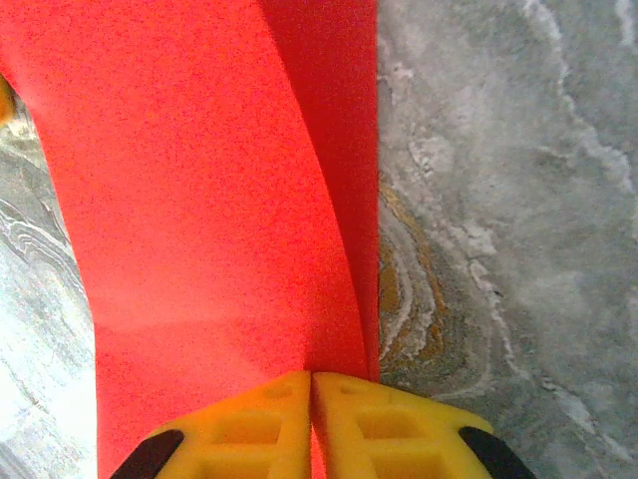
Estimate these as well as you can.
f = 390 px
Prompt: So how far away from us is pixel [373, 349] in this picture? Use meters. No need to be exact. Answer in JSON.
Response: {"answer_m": 0.08}

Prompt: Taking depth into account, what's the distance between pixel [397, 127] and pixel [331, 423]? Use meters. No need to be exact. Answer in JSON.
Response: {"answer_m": 0.05}

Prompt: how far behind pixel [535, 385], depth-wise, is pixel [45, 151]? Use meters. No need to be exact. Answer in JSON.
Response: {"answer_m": 0.04}

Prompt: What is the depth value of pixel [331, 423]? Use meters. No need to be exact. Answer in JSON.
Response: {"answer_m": 0.07}

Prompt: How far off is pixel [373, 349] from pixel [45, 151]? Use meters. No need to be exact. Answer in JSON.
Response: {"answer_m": 0.10}

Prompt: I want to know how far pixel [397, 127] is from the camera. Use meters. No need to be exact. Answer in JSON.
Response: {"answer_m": 0.06}

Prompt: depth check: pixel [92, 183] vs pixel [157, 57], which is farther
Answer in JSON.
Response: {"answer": "pixel [92, 183]"}

